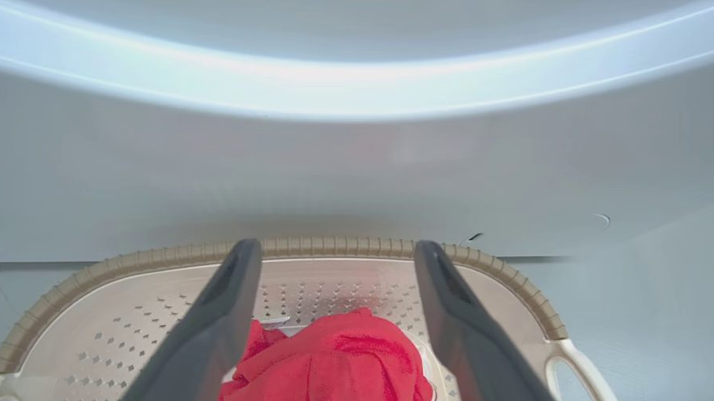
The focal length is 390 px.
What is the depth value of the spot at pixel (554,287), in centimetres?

Estimated at 39.1 cm.

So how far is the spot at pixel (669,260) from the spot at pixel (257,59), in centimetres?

51.0 cm or so.

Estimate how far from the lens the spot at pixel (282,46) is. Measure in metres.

It's about 0.141 m away.

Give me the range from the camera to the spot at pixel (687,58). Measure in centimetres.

15.2 cm.

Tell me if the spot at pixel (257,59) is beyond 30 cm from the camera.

no

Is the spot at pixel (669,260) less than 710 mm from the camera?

yes

